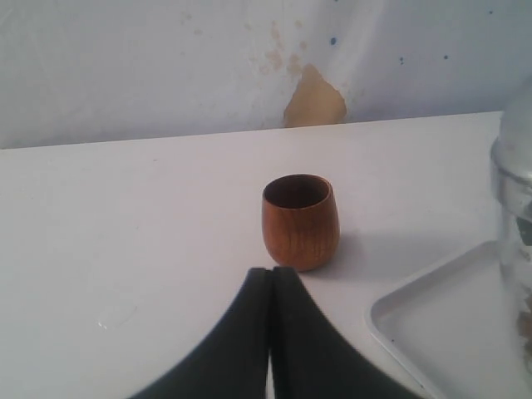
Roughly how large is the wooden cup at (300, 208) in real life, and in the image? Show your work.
True size: about 9.6 cm
Endpoints: (300, 174), (300, 271)
Size in the image = 271 - 174 = 97 px
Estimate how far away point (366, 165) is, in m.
0.570
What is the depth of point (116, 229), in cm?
50.6
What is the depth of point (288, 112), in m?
0.726
